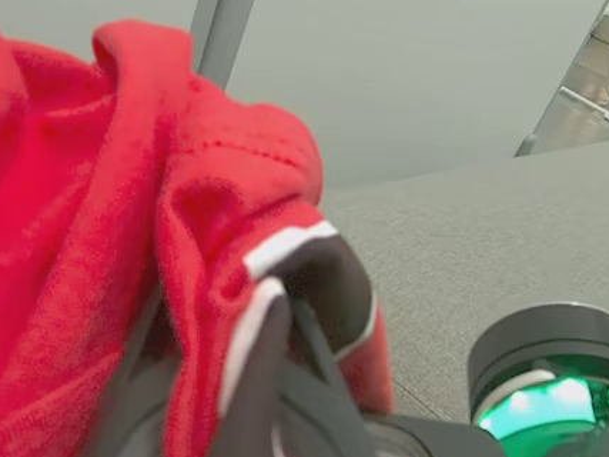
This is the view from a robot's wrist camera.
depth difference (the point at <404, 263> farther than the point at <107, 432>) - 47.1 cm
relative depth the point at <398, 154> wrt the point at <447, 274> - 64.8 cm
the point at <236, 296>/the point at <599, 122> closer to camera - the point at <236, 296>
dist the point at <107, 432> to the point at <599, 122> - 376.6 cm
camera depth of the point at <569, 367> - 16.0 cm
